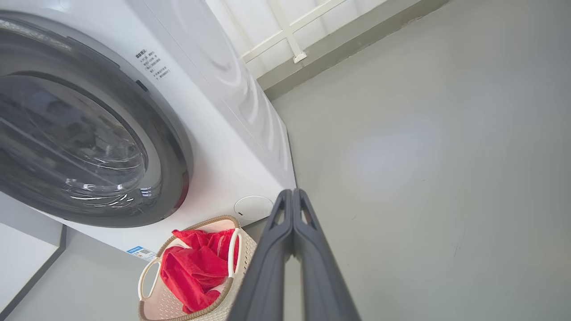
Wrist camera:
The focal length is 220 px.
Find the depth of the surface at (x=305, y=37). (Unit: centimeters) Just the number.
107.9
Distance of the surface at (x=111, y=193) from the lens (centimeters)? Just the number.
49.7
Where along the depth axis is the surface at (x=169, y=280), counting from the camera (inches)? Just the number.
18.1
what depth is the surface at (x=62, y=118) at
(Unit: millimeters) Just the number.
381
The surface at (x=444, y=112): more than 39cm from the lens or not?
Yes.
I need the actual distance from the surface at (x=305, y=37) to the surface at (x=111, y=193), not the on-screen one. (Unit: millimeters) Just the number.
1028
